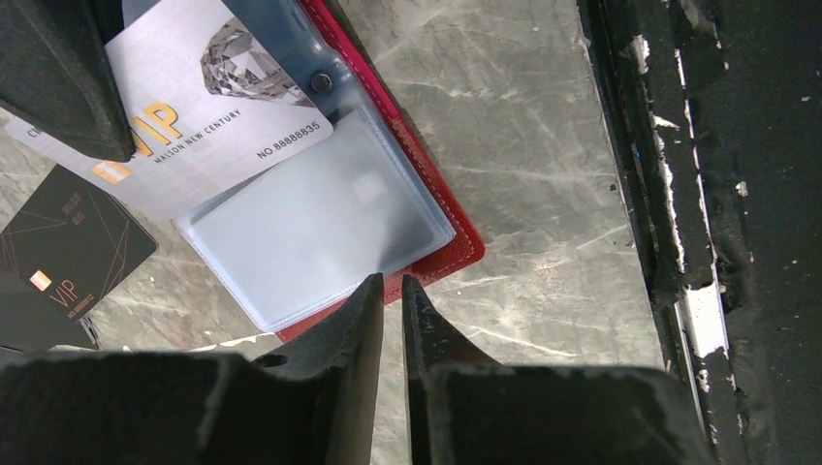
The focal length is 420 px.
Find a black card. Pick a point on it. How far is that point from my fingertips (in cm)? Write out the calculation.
Where the fingertips would meet: at (392, 284), depth ≈ 14.9 cm
Black card: at (76, 246), depth ≈ 19.7 cm
Forward = object depth - fingertip depth = 19.7 - 14.9 = 4.8 cm
Right of the fingertips ≈ -15.3 cm
Down from the fingertips ≈ -1.2 cm
Distance = √(forward² + right² + down²) = √(4.8² + (-15.3)² + (-1.2)²) = 16.1 cm
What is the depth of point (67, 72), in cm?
10.3
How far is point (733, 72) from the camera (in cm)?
11.1
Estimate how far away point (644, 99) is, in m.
0.119
